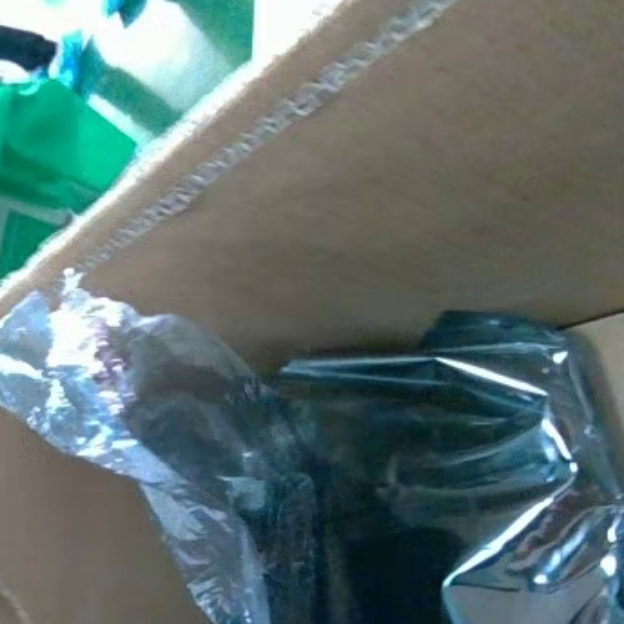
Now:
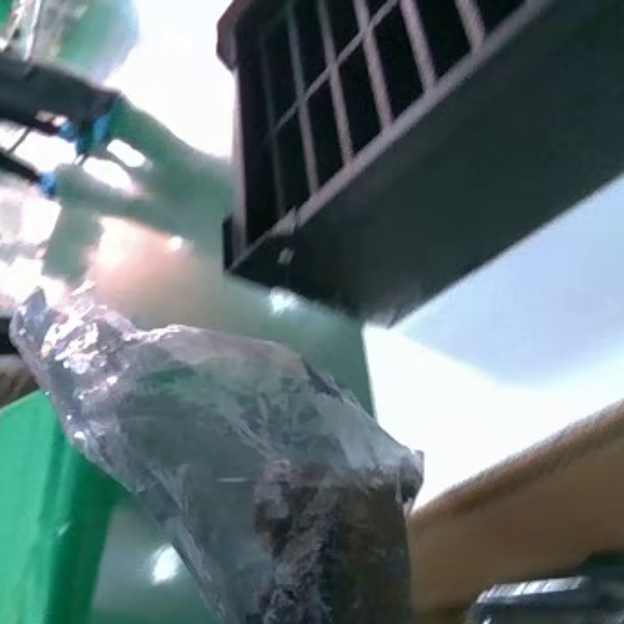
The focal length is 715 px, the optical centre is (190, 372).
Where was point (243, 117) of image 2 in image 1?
out of view
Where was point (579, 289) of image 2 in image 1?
out of view
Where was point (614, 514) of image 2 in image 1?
[457, 234]
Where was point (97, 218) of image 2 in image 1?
out of view
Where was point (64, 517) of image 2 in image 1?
out of view
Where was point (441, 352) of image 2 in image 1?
hidden
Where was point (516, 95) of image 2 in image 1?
out of view
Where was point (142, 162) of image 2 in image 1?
out of view
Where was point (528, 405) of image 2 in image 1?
hidden
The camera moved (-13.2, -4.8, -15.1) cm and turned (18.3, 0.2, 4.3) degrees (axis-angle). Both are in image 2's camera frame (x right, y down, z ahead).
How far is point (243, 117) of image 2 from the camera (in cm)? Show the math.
Match in image 1: out of view, so can't triangulate
Depth ≈ 64.5 cm
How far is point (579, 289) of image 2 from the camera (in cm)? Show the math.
Match in image 1: out of view, so can't triangulate
Depth ≈ 47.7 cm
